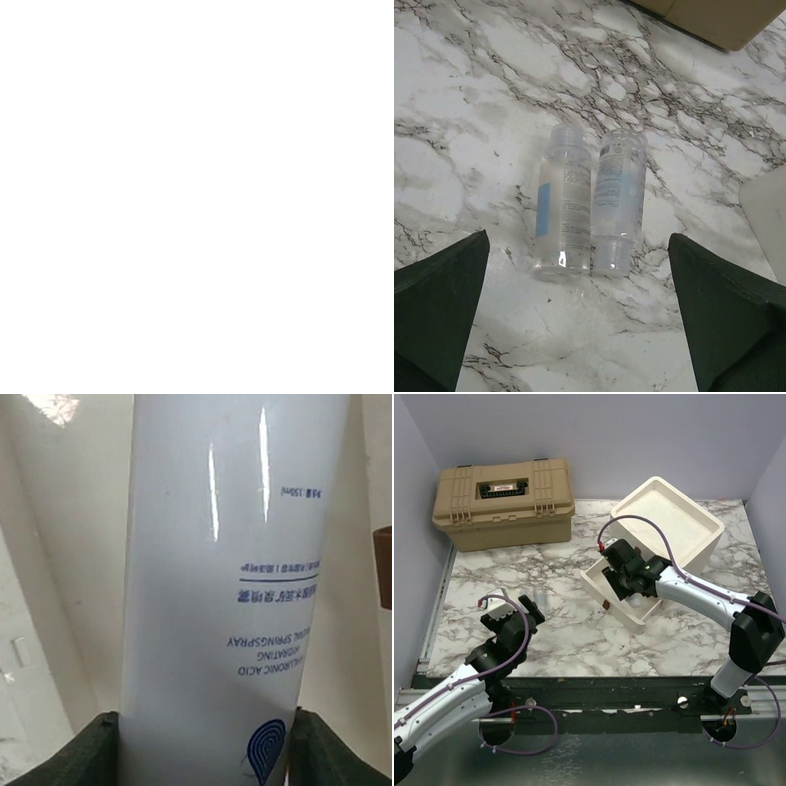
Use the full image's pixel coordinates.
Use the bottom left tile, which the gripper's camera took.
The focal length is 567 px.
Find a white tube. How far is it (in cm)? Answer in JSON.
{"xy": [225, 561], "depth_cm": 10.5}
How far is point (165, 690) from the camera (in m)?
0.117
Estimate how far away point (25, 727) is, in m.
0.172
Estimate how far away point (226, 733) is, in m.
0.119
